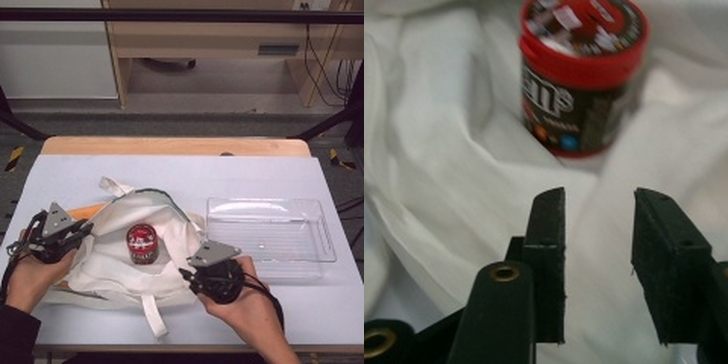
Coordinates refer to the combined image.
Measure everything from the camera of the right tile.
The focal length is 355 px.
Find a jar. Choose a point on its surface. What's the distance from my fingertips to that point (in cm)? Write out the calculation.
Where the fingertips would meet: at (597, 215), depth ≈ 11.2 cm
Jar: at (584, 74), depth ≈ 16.2 cm
Forward = object depth - fingertip depth = 16.2 - 11.2 = 5.0 cm
Right of the fingertips ≈ -0.2 cm
Down from the fingertips ≈ -6.2 cm
Straight-line distance = √(forward² + right² + down²) = √(5.0² + (-0.2)² + (-6.2)²) = 8.0 cm
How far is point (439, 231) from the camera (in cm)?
17.2
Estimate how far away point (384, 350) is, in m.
0.054
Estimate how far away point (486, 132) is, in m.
0.208
